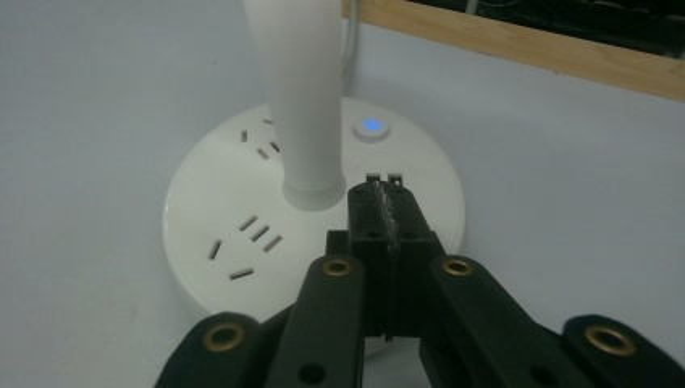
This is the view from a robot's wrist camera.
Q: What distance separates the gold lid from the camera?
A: No gold lid in this image
Q: Of the two, the spot at <16, 160> and the blue-lit button, which is closest to the camera?
A: The blue-lit button
Q: Find the depth of the spot at <186, 65>.
A: 0.239 meters
Q: Between the spot at <167, 151> and the spot at <251, 217>, what's the distance?
A: 0.092 meters
